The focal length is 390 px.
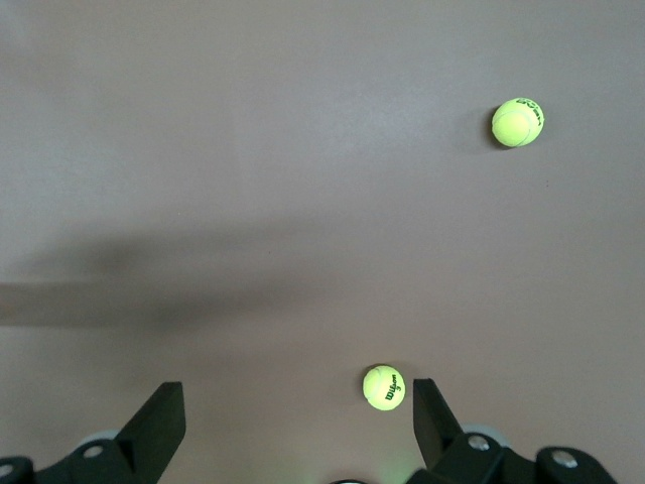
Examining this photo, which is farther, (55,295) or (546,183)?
(55,295)

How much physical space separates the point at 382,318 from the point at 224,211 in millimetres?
311

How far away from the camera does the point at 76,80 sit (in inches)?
22.65

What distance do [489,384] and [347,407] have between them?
25.1cm

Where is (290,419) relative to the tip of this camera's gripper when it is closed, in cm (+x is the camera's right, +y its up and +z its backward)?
(-5.0, -25.3, -52.6)

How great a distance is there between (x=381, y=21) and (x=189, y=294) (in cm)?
51.3

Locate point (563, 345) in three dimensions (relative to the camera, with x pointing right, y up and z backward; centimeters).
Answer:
(40.7, -17.3, -65.8)

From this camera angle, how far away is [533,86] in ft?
1.884

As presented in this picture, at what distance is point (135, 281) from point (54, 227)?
152mm

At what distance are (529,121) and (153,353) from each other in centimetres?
68.7

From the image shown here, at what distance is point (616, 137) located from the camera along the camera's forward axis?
58.8 centimetres

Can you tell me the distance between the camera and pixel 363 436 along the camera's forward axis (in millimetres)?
696

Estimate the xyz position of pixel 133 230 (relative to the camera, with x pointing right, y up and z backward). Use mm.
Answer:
(-306, 21, -621)

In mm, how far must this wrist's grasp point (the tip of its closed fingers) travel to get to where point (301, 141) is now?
480

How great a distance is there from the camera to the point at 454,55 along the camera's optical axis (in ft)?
1.857

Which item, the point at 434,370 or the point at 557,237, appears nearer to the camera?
the point at 557,237

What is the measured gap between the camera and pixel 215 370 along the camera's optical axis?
67.0 centimetres

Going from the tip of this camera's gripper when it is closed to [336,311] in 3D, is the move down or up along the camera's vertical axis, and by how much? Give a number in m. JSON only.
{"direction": "down", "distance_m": 0.052}

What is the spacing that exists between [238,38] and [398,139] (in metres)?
0.277

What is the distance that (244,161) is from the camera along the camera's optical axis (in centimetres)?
59.9

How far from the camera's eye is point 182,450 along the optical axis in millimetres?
703

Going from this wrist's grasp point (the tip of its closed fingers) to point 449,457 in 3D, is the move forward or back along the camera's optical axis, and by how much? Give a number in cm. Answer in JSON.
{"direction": "back", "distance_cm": 6.2}

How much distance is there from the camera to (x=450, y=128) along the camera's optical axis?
58.7 centimetres

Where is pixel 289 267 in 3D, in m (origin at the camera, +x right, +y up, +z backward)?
(-0.057, -0.039, -0.633)
